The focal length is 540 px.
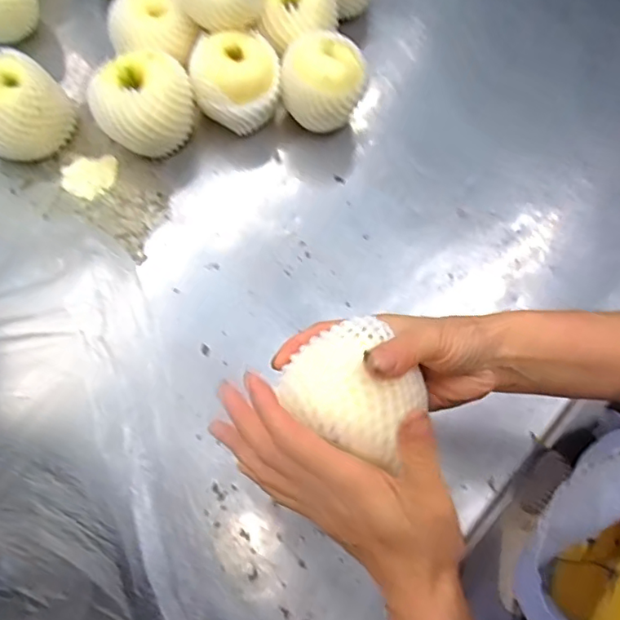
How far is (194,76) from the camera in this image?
56.2 cm

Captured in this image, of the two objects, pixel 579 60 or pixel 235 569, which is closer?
pixel 235 569

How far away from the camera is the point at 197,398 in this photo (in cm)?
51.1

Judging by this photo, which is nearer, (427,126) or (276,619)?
(276,619)

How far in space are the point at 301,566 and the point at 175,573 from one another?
0.563ft

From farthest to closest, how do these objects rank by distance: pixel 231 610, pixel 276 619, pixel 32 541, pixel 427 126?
pixel 427 126, pixel 276 619, pixel 231 610, pixel 32 541

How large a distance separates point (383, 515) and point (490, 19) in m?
0.71

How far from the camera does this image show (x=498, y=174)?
0.63 metres

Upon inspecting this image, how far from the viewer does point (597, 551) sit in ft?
1.02

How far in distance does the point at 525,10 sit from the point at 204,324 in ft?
2.08

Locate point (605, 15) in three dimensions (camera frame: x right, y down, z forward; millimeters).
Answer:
(417, -416, 765)

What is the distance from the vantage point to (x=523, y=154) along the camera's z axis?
651 millimetres

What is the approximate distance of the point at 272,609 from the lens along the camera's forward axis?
0.45 m

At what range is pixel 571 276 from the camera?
1.924 ft

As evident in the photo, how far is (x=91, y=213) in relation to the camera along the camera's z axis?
0.57m

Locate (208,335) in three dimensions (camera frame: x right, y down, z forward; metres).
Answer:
(-0.100, 0.025, 0.532)

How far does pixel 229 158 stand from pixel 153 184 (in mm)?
91

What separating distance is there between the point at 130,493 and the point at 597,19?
847mm

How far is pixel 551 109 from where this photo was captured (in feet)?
2.26

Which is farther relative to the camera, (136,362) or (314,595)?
(314,595)

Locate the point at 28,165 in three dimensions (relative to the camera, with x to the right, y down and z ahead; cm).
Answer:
(-30.6, -15.7, 58.9)

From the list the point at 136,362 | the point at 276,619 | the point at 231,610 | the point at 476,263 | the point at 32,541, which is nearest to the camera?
the point at 32,541
